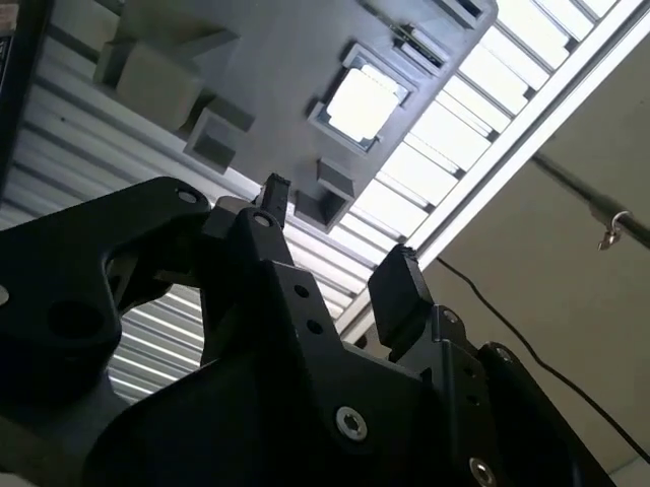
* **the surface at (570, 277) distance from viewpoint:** 1.393 m.
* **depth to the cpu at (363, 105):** 0.293 m.
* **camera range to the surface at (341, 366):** 0.072 m.
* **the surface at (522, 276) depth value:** 1.393 m.
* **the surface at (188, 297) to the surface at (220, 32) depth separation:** 0.142 m.
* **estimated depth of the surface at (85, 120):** 0.315 m.
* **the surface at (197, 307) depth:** 0.420 m.
